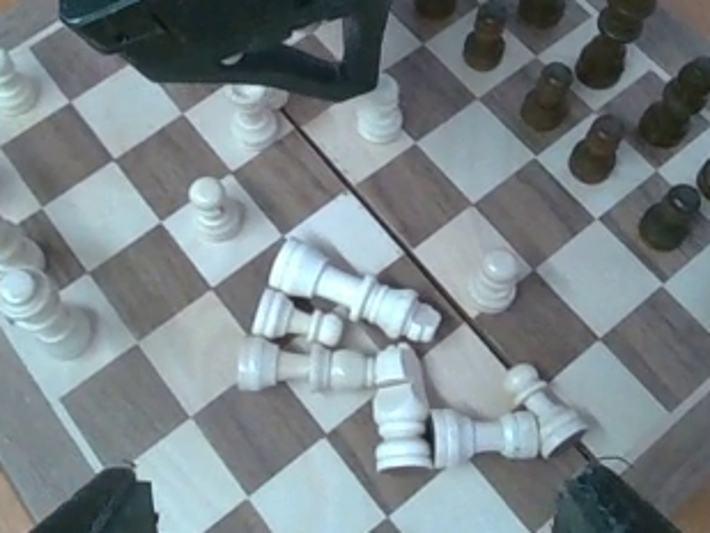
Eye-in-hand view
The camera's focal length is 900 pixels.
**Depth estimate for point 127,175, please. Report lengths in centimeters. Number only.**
31.4

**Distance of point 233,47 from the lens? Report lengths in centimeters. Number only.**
20.8

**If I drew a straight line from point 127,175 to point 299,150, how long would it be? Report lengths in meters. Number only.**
0.061

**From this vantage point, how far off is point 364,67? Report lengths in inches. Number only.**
10.0

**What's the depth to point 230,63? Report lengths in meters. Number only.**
0.228

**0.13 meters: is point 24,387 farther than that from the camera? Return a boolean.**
True

